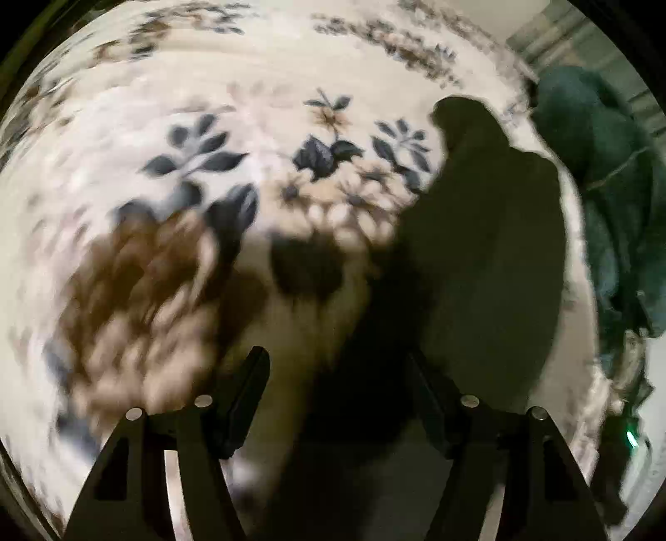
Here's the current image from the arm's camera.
Operator: For my depth test, please say which of the point at <349, 279> and the point at <453, 122> is the farther object. Answer in a sentence.
Robot: It would be the point at <453, 122>.
Operator: For my depth test, please say which of the point at <308, 376> and the point at <319, 115> is the farther object. Answer in a sentence.
Robot: It would be the point at <319, 115>.
Operator: What is the distance between the camera and the point at <369, 219>? Answer in a sentence.
Robot: It's about 15.3 centimeters away.
Operator: Can you tell how far the point at <134, 184> is from the camera? Answer in a sentence.
Robot: The point at <134, 184> sits about 10.7 centimeters away.
Operator: How far back from the lens is the point at <286, 231>? Tell me briefly.
Robot: Somewhere near 13.5 centimeters.
